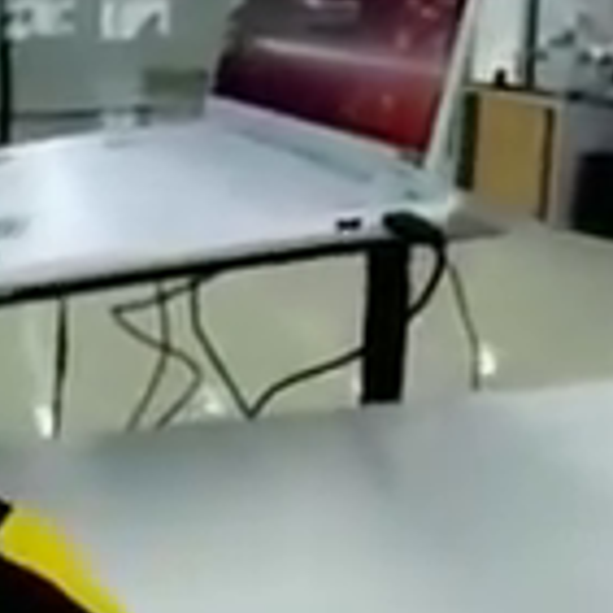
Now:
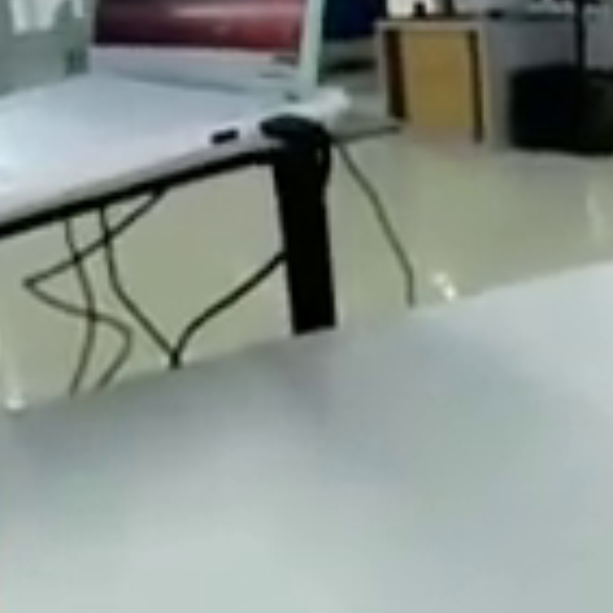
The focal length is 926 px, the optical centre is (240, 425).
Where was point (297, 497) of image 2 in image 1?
[363, 561]
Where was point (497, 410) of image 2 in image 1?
[549, 506]
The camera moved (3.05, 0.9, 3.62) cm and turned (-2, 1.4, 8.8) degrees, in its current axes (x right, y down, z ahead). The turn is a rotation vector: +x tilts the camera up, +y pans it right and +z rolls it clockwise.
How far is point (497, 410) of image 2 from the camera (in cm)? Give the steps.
In image 1: (549, 506)
Lens distortion: too large to triangulate
Estimated depth ≈ 44.0 cm
